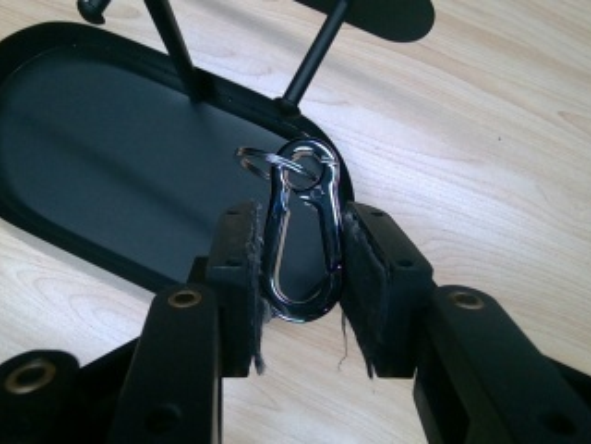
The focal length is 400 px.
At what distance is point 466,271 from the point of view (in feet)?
1.00

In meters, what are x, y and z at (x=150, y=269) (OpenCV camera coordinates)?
(-0.108, 0.035, 0.292)

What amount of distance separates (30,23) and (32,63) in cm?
4.0

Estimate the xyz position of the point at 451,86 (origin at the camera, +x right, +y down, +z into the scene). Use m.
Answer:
(0.121, -0.106, 0.321)

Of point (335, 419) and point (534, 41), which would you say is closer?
point (335, 419)

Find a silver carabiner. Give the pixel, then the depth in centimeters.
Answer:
[303,230], 30.1 centimeters

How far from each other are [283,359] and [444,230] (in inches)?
6.01

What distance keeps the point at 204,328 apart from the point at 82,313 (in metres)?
0.27

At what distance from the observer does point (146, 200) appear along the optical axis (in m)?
0.30

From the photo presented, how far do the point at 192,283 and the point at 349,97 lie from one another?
0.27 metres

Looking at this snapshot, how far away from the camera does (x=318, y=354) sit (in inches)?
11.51

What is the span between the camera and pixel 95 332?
28.5 centimetres

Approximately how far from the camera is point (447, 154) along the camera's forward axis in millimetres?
315

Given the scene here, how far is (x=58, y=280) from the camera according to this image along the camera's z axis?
28.8 cm

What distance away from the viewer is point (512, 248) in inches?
12.17

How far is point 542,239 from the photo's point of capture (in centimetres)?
31.1

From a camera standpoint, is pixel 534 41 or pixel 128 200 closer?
pixel 128 200

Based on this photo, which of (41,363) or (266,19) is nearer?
(41,363)
